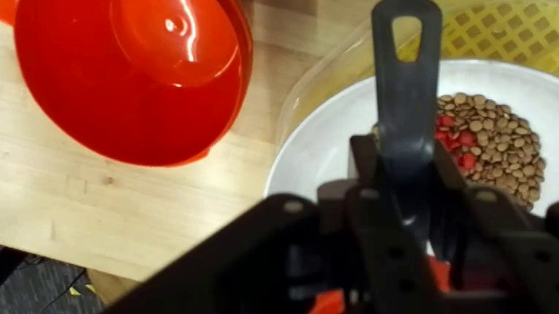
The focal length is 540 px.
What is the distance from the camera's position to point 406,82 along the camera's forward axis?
0.144 meters

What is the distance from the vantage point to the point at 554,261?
0.315 ft

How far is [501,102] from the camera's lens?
0.254 m

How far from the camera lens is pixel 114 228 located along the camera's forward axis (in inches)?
18.72

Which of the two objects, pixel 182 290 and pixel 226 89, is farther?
pixel 226 89

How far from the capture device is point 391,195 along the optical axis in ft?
0.422

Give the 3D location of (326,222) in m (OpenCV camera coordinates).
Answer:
(0.011, 0.015, 0.126)

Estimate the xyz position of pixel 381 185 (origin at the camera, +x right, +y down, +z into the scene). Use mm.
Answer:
(26, 7, 134)

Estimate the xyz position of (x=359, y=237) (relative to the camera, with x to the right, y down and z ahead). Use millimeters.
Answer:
(16, 16, 105)

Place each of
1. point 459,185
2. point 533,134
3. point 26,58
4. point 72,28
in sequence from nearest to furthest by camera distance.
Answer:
1. point 459,185
2. point 533,134
3. point 26,58
4. point 72,28

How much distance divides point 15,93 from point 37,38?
0.405 feet

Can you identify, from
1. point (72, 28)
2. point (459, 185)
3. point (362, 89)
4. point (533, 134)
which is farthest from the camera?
point (72, 28)

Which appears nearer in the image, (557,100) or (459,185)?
(459,185)

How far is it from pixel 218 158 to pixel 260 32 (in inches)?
4.29

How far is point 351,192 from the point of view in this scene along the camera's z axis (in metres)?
0.131

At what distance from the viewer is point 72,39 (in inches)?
13.65

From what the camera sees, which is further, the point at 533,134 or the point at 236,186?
the point at 236,186

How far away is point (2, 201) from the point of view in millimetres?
484

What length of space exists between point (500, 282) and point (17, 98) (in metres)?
0.415

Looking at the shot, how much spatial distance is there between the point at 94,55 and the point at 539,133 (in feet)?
0.916

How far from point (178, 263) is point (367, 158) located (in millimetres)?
68

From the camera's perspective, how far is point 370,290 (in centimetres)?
9.0

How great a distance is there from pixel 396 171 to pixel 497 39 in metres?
0.208
